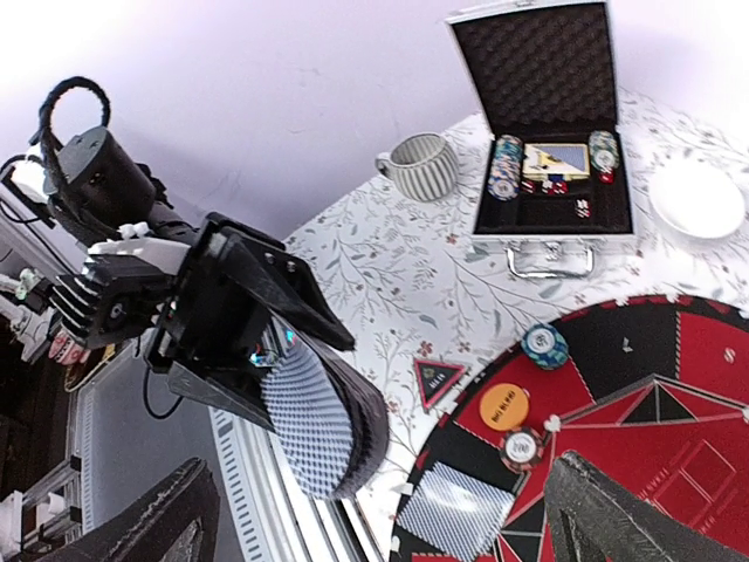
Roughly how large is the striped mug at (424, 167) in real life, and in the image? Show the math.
Physical span: about 9.7 cm
Edge pixels: (396, 184), (453, 151)
Span in pixels = sqrt((453 - 396)^2 + (184 - 151)^2) = 66 px
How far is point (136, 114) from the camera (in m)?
0.52
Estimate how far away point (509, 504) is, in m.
0.30
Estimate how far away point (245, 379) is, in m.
0.23
